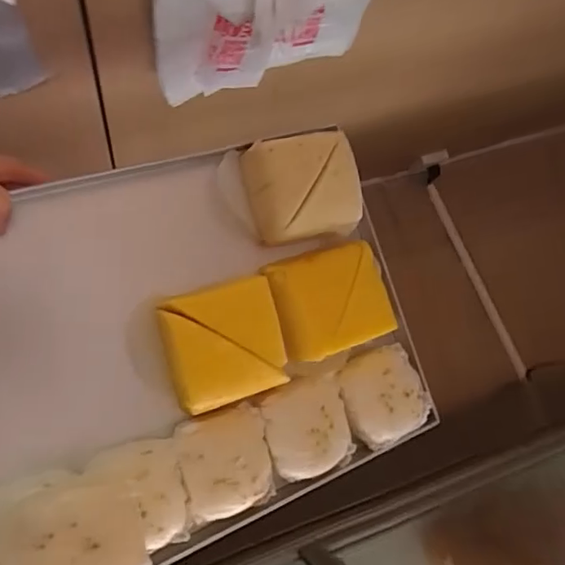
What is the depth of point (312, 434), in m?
0.459
